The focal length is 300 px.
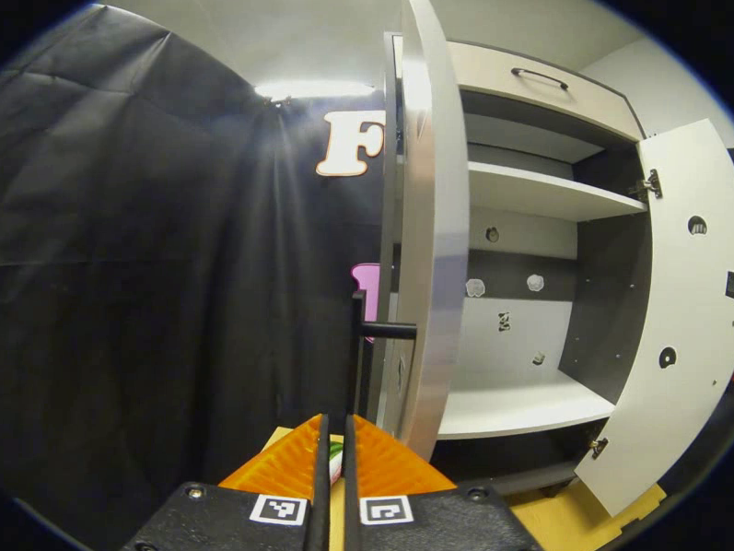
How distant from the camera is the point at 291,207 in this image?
1011 mm

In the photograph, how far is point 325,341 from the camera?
39.86 inches

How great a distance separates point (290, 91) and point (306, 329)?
3.729 feet

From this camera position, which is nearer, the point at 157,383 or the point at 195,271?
the point at 157,383

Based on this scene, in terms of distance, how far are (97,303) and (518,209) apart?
866 millimetres

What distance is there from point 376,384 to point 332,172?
0.89 metres

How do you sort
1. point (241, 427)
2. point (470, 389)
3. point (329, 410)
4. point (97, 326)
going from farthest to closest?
point (329, 410), point (241, 427), point (470, 389), point (97, 326)

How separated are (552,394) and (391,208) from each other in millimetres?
555

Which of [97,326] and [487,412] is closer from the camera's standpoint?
[97,326]

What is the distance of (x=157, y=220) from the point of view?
0.49 metres

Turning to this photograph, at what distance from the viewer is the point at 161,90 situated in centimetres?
40.5

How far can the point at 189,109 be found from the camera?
514 millimetres

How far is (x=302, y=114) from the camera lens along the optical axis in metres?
1.02

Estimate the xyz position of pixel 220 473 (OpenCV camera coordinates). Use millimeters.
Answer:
(-485, 767, 697)

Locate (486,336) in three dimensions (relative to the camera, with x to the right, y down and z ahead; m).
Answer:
(0.291, 0.164, 0.657)

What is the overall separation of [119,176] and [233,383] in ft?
2.45

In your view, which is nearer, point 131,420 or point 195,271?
point 131,420

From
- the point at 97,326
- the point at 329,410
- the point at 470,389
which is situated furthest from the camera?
the point at 329,410

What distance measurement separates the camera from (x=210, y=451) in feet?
2.27

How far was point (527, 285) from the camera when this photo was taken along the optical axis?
63.9 cm

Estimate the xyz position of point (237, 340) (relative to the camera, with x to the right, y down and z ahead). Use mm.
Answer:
(-405, 230, 838)

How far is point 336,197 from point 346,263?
0.890 ft

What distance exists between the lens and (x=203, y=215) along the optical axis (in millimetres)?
651
